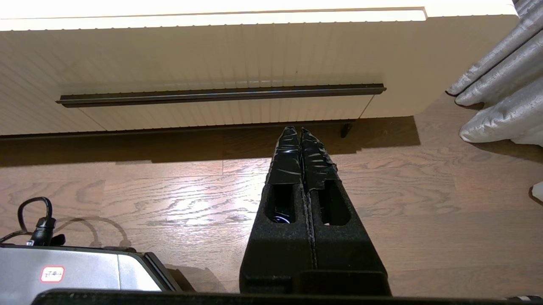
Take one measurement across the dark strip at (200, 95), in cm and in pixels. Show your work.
Real size ≈ 58.7 cm
Endpoints: (56, 102), (385, 88)
Size in the image = √((385 - 56)² + (102 - 88)²) = 329 px
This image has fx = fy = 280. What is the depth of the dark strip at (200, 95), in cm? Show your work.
Depth = focal length × real size / size in the image = 280 × 58.7 / 329 = 50.0 cm
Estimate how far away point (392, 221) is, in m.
0.693
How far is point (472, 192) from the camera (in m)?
0.722
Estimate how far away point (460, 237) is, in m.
0.683
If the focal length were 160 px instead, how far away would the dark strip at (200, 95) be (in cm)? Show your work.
Depth = focal length × real size / size in the image = 160 × 58.7 / 329 = 28.5 cm
